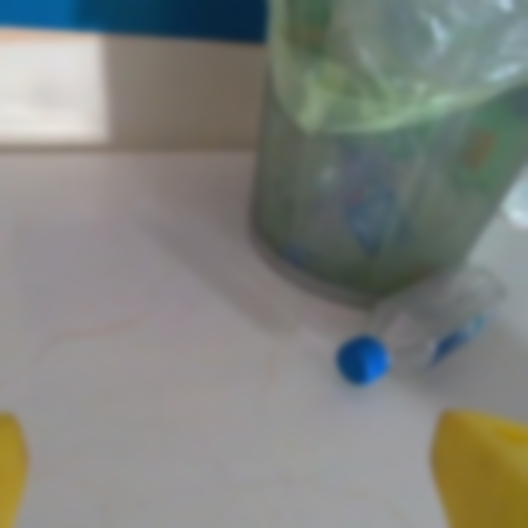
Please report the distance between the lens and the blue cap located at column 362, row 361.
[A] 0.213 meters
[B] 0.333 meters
[B] 0.333 meters
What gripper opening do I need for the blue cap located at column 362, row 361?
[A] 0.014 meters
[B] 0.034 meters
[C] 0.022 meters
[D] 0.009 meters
[B] 0.034 meters
